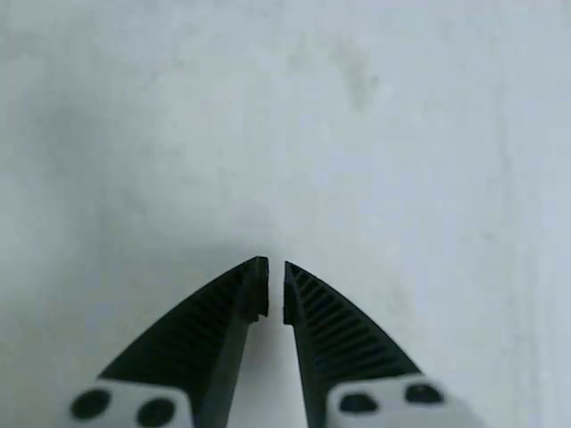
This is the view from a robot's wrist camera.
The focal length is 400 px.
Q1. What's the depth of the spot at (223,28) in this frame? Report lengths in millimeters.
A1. 149 mm

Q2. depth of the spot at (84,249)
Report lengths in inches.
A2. 5.6 in

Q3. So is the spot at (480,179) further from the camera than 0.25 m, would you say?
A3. no

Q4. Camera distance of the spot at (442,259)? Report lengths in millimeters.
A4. 136 mm

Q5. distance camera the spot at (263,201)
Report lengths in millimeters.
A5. 141 mm

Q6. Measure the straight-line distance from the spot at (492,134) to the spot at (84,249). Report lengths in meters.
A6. 0.147 m

